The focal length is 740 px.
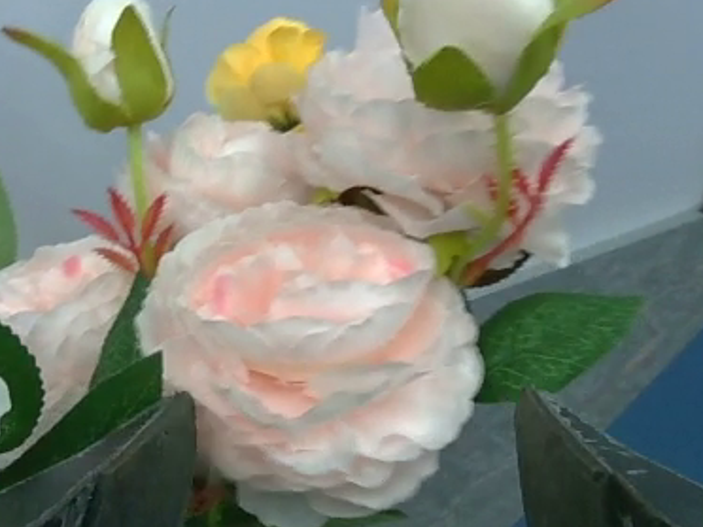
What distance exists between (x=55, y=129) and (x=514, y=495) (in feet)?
1.55

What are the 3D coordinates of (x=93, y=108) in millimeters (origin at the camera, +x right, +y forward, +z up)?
(-66, 194, 40)

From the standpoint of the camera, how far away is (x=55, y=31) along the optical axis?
0.53 m

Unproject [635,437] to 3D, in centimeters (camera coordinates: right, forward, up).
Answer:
(26.2, 66.6, -16.0)

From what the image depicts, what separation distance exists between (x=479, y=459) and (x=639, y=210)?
17.61 inches

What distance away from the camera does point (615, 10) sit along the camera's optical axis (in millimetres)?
743

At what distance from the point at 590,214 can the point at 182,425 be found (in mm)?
824

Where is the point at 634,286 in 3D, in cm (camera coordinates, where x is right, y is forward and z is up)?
(32.3, 84.0, -2.6)

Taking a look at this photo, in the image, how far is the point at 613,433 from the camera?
2.194ft

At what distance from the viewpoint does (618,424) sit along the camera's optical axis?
679mm

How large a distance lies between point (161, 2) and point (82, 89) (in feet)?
1.30

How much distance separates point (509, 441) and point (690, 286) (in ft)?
1.06

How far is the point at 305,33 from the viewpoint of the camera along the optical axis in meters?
0.26

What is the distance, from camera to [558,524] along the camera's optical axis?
0.376ft

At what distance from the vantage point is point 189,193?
213 millimetres

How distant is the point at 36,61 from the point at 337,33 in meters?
0.23

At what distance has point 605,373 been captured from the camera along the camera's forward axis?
73.3 cm

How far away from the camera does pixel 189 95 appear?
0.60m
